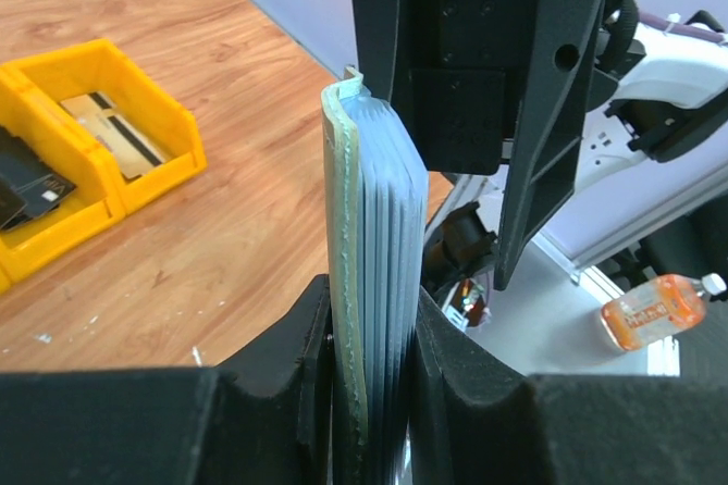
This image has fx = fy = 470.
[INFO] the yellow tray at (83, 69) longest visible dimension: 18.7 centimeters
